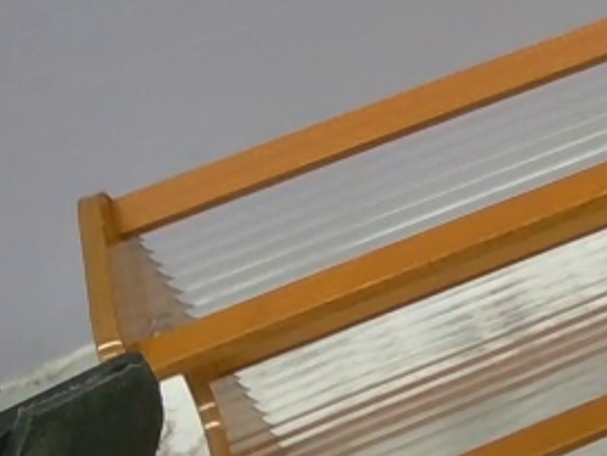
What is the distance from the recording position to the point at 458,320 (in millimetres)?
683

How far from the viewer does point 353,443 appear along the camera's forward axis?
0.64 meters

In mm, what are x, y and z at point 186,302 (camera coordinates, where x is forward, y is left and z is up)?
(456, 57, -38)

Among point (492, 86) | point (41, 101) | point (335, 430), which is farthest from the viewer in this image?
point (335, 430)

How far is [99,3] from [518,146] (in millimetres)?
283

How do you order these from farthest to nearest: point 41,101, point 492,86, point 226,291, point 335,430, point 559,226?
point 335,430
point 41,101
point 226,291
point 492,86
point 559,226

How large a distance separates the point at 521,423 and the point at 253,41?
0.33 m

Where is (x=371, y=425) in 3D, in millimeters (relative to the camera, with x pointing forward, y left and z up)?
(648, -51, -147)

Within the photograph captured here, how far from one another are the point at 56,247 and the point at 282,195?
0.32 metres

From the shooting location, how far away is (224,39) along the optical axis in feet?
1.96

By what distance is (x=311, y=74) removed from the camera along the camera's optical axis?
2.074 feet

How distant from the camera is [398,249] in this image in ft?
1.23

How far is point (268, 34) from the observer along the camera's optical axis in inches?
23.64

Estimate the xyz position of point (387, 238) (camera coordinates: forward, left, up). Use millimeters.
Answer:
(437, -42, -5)

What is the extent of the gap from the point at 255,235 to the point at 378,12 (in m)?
0.24

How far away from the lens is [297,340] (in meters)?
0.57

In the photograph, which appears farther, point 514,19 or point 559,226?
point 514,19

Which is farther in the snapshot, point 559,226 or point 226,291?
point 226,291

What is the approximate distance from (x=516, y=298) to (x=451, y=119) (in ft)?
0.98

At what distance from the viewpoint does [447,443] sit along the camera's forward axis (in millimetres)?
622

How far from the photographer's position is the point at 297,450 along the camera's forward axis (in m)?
0.65

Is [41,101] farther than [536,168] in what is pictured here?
Yes

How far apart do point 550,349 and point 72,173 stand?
0.37m
